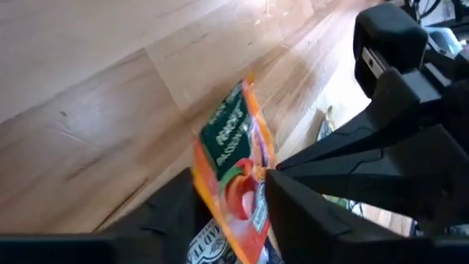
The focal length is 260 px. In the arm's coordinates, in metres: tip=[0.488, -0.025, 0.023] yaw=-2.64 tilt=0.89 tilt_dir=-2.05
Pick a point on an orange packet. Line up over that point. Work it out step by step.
Orange packet: at (235, 181)
Spot straight below the gripper: (234, 181)
Gap right in the image ~ 0.001 m
Gap up in the image ~ 0.000 m
Image right, in the arm's axes = (cos(yaw), sin(yaw)) = (cos(-2.64), sin(-2.64)) = (-0.877, -0.481)
Image up, in the arm's axes = (-sin(yaw), cos(yaw)) = (0.481, -0.877)
Move = gap right * image right + gap up * image up = 0.001 * (-0.877, -0.481) + 0.000 * (0.481, -0.877) = (-0.001, 0.000) m
Goal = tip + move = (0.488, -0.025) + (-0.001, 0.000) = (0.487, -0.025) m
Distance to move = sqrt((-0.001)**2 + 0.000**2) = 0.001 m
Lined up before the move (within 0.02 m)? 0.001 < 0.02, so yes
